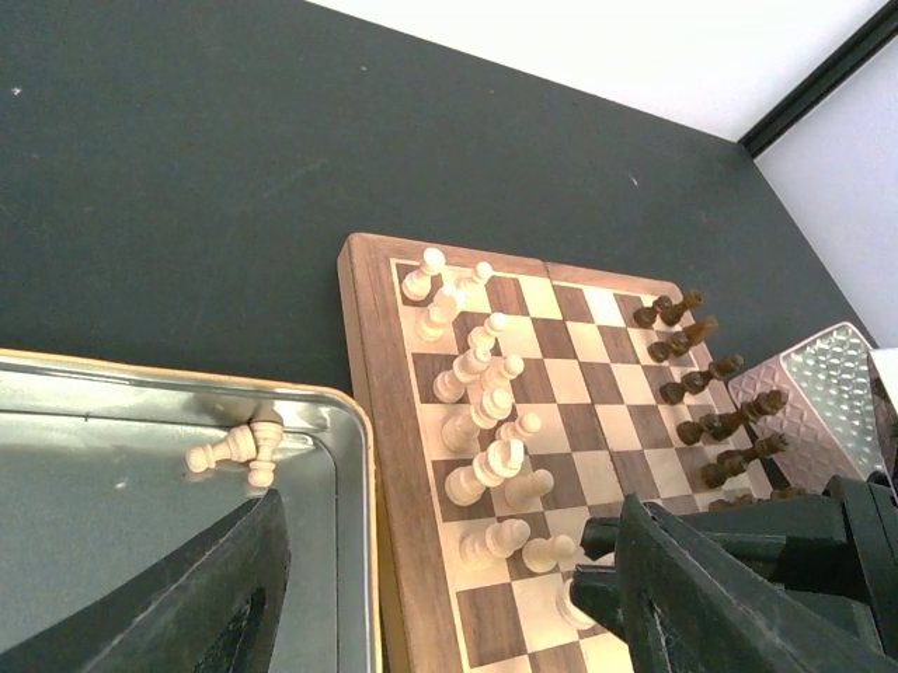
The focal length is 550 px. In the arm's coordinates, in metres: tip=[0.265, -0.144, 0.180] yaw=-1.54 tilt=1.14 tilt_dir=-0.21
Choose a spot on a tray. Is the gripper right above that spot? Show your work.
Tray: pixel (101, 498)
Where the gripper would land: (262, 647)
Offset right in the picture ≈ -0.076 m
Offset up in the picture ≈ 0.048 m
Picture right, in the arm's axes = (cos(yaw), sin(yaw)) = (cos(-1.54), sin(-1.54)) = (0.031, -1.000)
Picture up, in the arm's axes = (-sin(yaw), cos(yaw)) = (1.000, 0.031)
Move = offset right * picture right + offset up * picture up = -0.076 * (0.031, -1.000) + 0.048 * (1.000, 0.031) = (0.046, 0.077) m
Goal = tip + move = (0.265, -0.144) + (0.046, 0.077) = (0.311, -0.067) m
Distance to move = sqrt(0.046^2 + 0.077^2) = 0.090 m
Lined up (within 0.02 m)? 0.090 >= 0.02, so no
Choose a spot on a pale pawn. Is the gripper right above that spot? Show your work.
Pale pawn: pixel (418, 281)
Where the gripper would land: (262, 647)
Offset right in the picture ≈ 0.042 m
Offset up in the picture ≈ 0.183 m
Picture right, in the arm's axes = (cos(yaw), sin(yaw)) = (cos(-1.54), sin(-1.54)) = (0.031, -1.000)
Picture up, in the arm's axes = (-sin(yaw), cos(yaw)) = (1.000, 0.031)
Move = offset right * picture right + offset up * picture up = 0.042 * (0.031, -1.000) + 0.183 * (1.000, 0.031) = (0.184, -0.036) m
Goal = tip + move = (0.265, -0.144) + (0.184, -0.036) = (0.449, -0.180) m
Distance to move = sqrt(0.184^2 + (-0.036)^2) = 0.187 m
Lined up (within 0.02 m)? 0.187 >= 0.02, so no
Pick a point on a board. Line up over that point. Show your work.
Board: pixel (606, 442)
Where the gripper would land: (262, 647)
Offset right in the picture ≈ 0.174 m
Offset up in the picture ≈ 0.118 m
Picture right, in the arm's axes = (cos(yaw), sin(yaw)) = (cos(-1.54), sin(-1.54)) = (0.031, -1.000)
Picture up, in the arm's axes = (-sin(yaw), cos(yaw)) = (1.000, 0.031)
Move = offset right * picture right + offset up * picture up = 0.174 * (0.031, -1.000) + 0.118 * (1.000, 0.031) = (0.123, -0.170) m
Goal = tip + move = (0.265, -0.144) + (0.123, -0.170) = (0.388, -0.314) m
Distance to move = sqrt(0.123^2 + (-0.170)^2) = 0.210 m
Lined up already (within 0.02 m)? 0.210 >= 0.02, so no
